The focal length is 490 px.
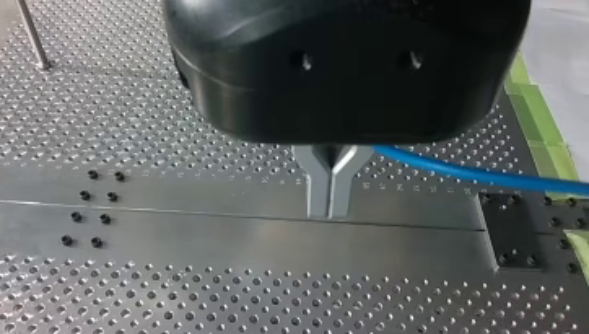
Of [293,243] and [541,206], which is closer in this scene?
[293,243]

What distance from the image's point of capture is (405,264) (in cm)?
51.5

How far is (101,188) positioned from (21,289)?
0.13m

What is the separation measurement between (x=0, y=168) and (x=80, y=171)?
0.296 feet

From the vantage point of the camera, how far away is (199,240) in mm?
519

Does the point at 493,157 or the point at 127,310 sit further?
the point at 493,157

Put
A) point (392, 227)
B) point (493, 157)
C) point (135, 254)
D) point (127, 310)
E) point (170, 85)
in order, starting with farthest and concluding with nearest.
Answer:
point (170, 85)
point (493, 157)
point (392, 227)
point (135, 254)
point (127, 310)

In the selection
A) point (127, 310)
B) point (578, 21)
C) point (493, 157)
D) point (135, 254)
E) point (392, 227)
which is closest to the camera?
point (127, 310)

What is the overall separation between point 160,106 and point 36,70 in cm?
19.0

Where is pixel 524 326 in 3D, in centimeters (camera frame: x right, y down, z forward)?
(22.2, 15.4, 47.6)

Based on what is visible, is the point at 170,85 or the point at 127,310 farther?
the point at 170,85

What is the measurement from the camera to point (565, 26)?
85.5cm

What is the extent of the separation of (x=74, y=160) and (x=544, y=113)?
617mm

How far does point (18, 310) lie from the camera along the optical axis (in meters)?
0.46

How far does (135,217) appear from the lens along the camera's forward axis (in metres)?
0.54

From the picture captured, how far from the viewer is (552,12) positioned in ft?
2.90

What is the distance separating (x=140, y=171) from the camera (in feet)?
1.90

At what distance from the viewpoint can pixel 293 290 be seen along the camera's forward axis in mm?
487

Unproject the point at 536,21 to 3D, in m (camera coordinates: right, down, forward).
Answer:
(0.411, -0.246, 0.855)

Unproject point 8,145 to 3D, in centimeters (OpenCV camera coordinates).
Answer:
(-34.1, -2.5, 59.3)

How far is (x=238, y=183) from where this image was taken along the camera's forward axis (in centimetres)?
57.5

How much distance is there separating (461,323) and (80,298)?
1.197 ft

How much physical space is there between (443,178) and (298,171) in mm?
175
